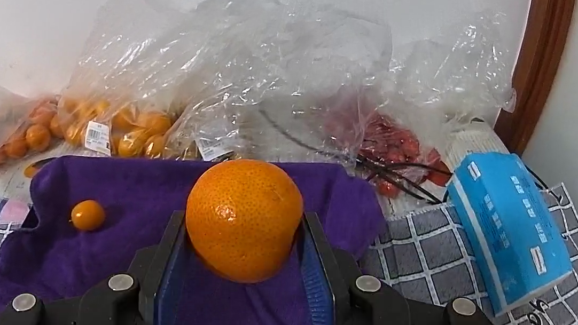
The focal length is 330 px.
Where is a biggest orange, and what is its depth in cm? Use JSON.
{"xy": [245, 206], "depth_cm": 10.1}
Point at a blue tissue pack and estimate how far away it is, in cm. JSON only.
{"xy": [515, 240], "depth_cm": 19.7}
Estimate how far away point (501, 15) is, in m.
0.35
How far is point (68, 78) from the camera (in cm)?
46.4
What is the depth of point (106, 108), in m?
0.40
